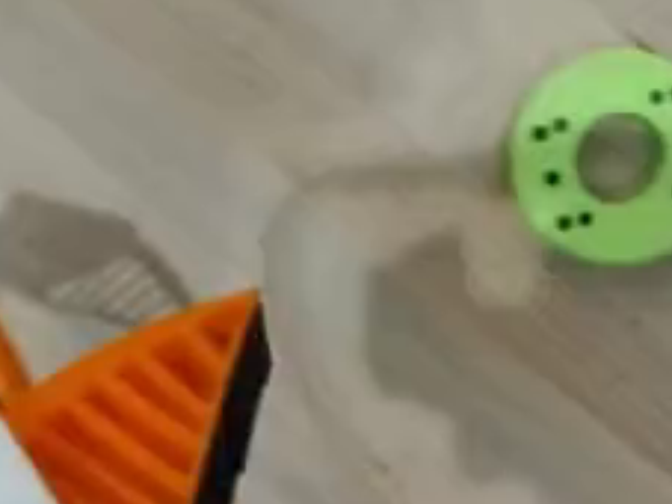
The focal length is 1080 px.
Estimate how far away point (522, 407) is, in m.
0.47
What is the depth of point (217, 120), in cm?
46.4
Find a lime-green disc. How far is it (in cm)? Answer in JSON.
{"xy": [623, 81], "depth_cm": 43.9}
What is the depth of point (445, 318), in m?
0.47
